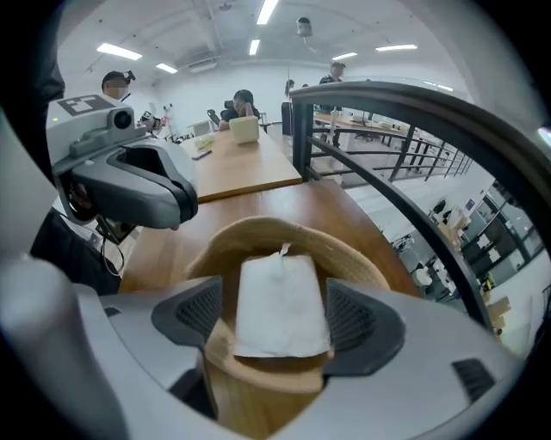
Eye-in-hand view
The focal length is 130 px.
viewer distance to the spot at pixel (x=332, y=149): 0.454 m
viewer distance to the spot at pixel (x=210, y=250): 0.156 m
viewer distance to the spot at pixel (x=272, y=193): 0.367 m
viewer distance to the spot at pixel (x=341, y=130): 0.776 m
viewer distance to the spot at pixel (x=371, y=243): 0.233 m
viewer distance to the spot at pixel (x=325, y=149): 0.501 m
